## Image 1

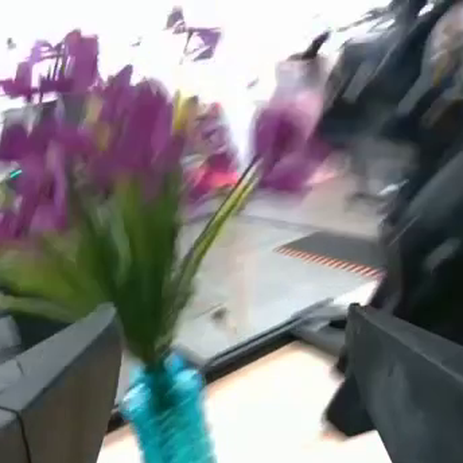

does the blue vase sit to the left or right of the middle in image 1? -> left
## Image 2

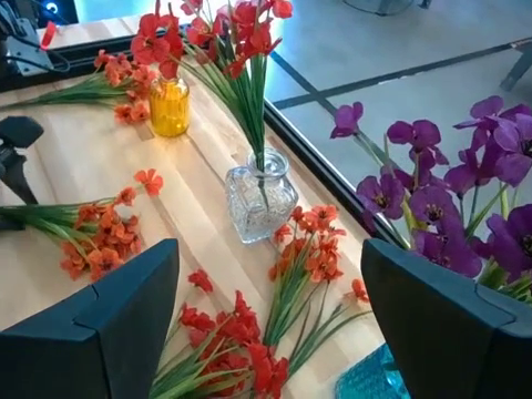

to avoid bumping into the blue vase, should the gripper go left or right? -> left
